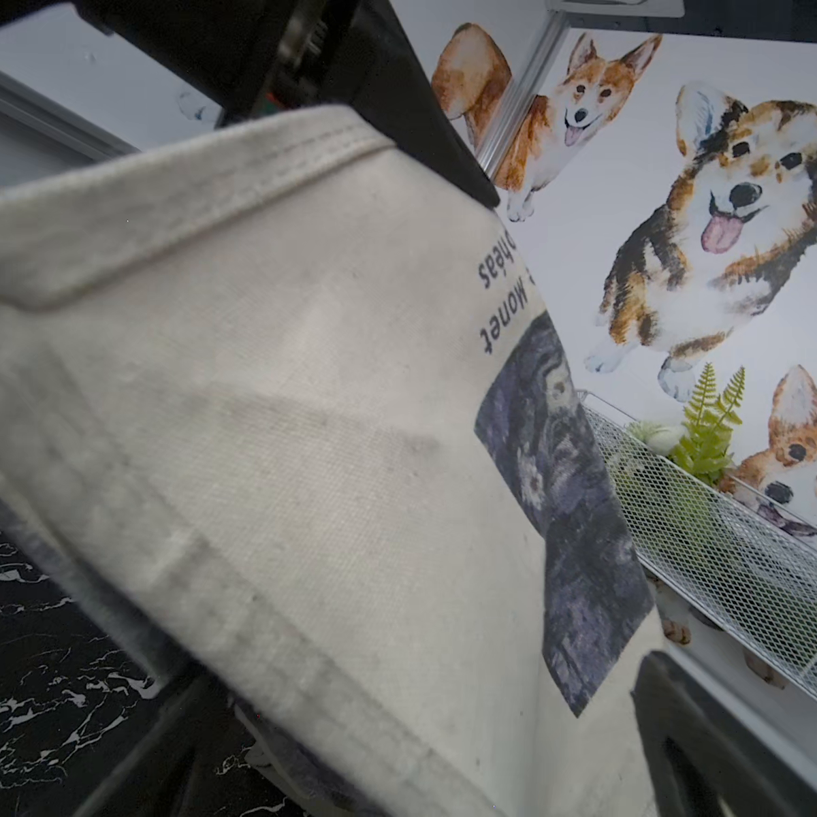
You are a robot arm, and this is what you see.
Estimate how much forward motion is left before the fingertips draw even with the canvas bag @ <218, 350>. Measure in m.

0.019 m

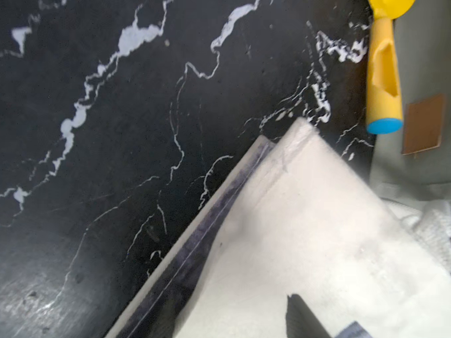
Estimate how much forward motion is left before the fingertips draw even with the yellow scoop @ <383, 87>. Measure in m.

0.132 m

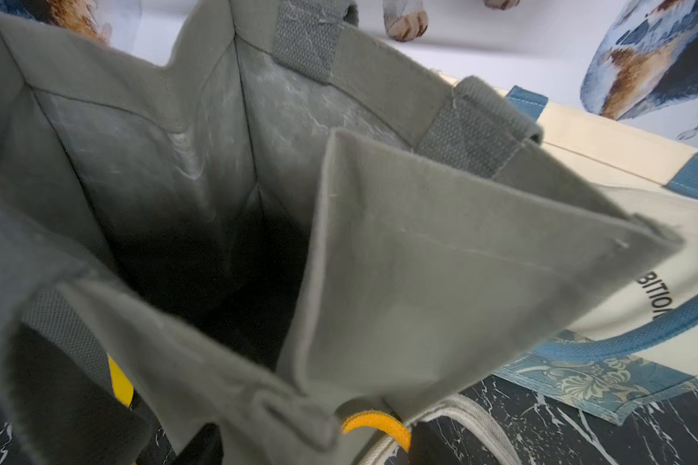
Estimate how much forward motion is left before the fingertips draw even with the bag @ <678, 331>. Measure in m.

0.128 m

